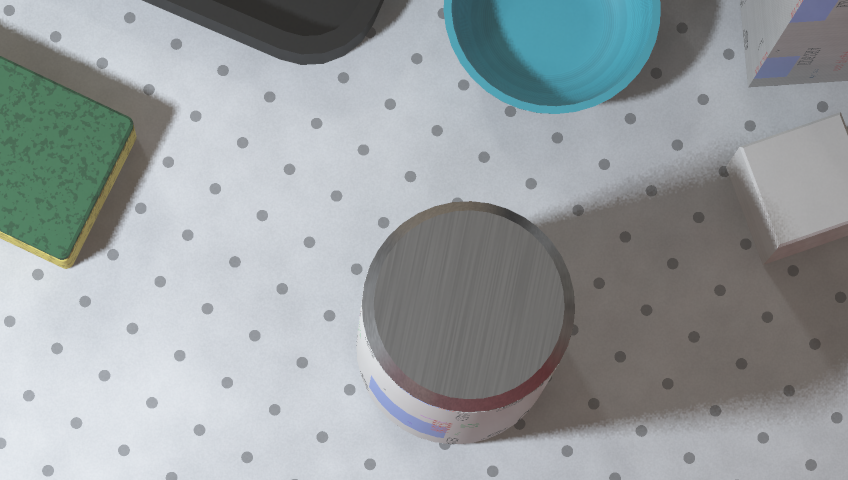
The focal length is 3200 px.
Point (236,2) lies at roughly 123.1 centimeters from the camera.
The can @ (463,321) lies at roughly 110.5 centimeters from the camera.
Point (778,38) lies at roughly 115.7 centimeters from the camera.
Point (54,416) lies at roughly 120.4 centimeters from the camera.
Point (142,24) lies at roughly 123.1 centimeters from the camera.
Point (475,308) lies at roughly 110.6 centimeters from the camera.
The estimated distance from point (236,2) to the can @ (463,321) is 19.4 centimeters.
The distance from the camera to point (408,383) is 110.2 centimeters.
